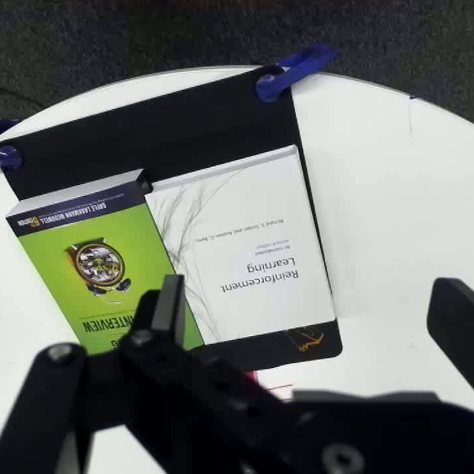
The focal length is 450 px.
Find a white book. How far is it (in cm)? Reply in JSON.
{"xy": [231, 209], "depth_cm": 53.2}
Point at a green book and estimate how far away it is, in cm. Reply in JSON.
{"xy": [84, 228], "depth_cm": 55.0}
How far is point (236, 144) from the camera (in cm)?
53.1
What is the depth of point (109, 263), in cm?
57.1
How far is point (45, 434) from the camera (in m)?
0.082
